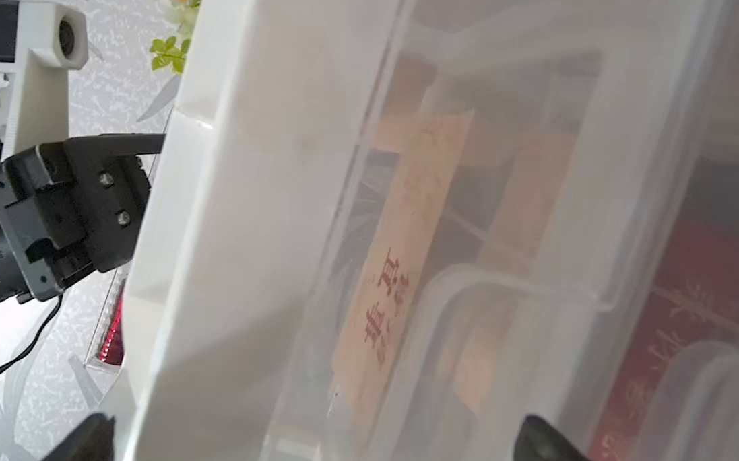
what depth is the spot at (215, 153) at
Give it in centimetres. ~9 cm.
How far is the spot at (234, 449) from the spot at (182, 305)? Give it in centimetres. ~3 cm.
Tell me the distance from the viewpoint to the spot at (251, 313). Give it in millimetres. ~96 mm.
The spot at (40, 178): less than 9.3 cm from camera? No.
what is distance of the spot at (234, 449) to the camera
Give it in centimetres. ~10 cm.
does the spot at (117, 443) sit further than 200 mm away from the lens No.
